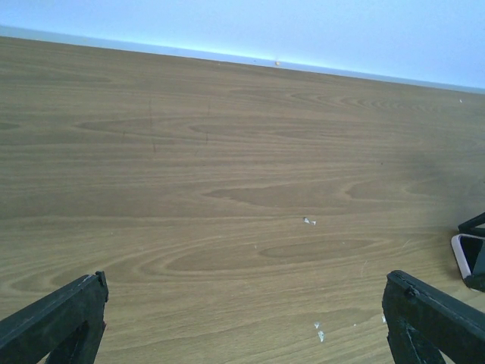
How far ahead along the tool axis is the phone at pixel 467,246 from the TCP? Report lengths in cm.
25.6 cm
Does the phone at pixel 467,246 appear on the left or right relative to the tool tip?
Right
